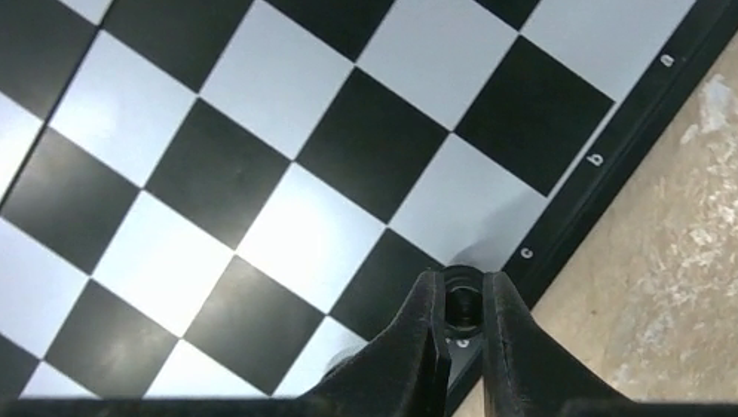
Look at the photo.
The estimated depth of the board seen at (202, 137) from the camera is 18.8 cm.
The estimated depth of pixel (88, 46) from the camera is 19.1 cm.
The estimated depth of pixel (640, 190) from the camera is 18.0 cm.
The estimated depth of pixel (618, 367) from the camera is 18.9 cm.
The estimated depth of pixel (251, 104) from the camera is 18.4 cm.
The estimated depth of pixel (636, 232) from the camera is 18.2 cm.
